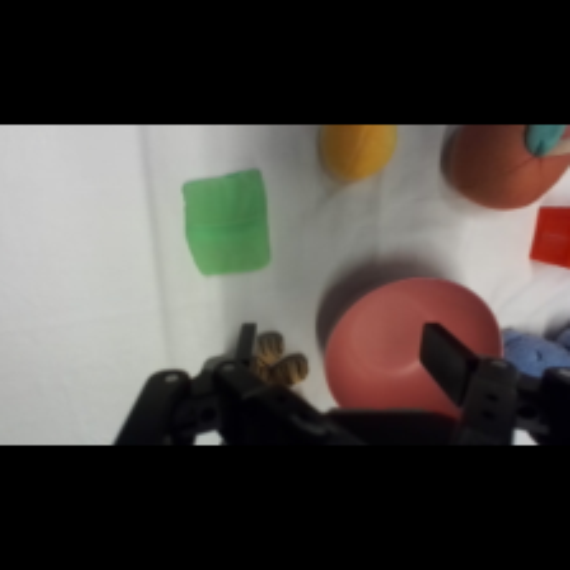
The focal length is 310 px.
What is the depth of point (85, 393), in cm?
37.9
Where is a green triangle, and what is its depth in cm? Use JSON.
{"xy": [227, 222], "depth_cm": 28.5}
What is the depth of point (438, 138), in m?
0.30
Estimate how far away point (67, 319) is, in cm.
35.1
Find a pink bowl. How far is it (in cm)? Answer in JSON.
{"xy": [405, 344], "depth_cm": 36.3}
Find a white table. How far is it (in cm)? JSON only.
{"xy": [77, 255], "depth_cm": 33.0}
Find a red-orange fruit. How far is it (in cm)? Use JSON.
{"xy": [502, 166], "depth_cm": 25.8}
